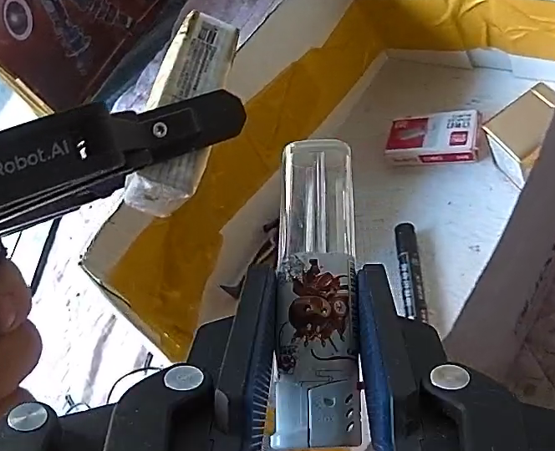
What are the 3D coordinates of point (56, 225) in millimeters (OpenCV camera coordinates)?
(-280, 7, 613)

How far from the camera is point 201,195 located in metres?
0.358

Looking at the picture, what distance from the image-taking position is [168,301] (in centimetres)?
36.3

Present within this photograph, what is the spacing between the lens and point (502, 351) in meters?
0.224

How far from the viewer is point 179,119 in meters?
0.172

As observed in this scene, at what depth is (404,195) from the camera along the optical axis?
14.11 inches

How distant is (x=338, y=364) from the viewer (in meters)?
0.115

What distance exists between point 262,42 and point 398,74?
138 millimetres

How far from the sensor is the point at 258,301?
4.31 inches

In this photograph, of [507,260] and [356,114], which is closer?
[507,260]

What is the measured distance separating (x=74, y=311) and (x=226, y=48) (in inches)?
15.29

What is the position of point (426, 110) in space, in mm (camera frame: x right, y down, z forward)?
(118, -89, 388)

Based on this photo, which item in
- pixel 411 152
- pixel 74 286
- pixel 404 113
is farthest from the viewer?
pixel 74 286

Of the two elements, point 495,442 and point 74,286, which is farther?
point 74,286

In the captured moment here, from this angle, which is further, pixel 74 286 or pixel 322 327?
pixel 74 286

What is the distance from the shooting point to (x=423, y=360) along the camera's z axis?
0.302 ft

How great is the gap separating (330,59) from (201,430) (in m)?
0.364

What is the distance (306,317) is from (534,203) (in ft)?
0.402

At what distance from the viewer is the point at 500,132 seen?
285mm

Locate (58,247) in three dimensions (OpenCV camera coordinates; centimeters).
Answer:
(-26.4, 3.3, 58.4)

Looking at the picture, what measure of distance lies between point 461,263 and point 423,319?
0.154 ft

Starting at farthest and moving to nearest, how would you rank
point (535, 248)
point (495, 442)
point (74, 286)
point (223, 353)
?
point (74, 286), point (535, 248), point (223, 353), point (495, 442)

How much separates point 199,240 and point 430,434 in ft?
0.998
